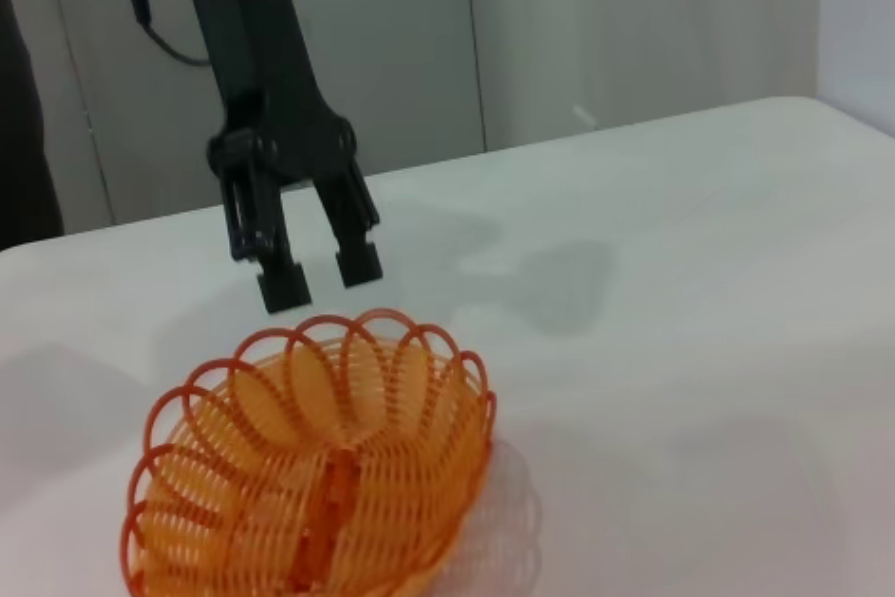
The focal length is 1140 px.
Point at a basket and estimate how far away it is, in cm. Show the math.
Location: (313, 478)
Edges: (141, 460), (488, 460)
Span in pixels = 488 - 141 = 347 px
Real span ≈ 13.6 cm
Depth = focal length × real span / span in pixels = 1140 × 13.6 / 347 = 44.7 cm
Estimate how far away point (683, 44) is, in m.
1.220
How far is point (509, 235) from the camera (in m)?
0.703
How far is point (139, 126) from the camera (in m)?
2.072
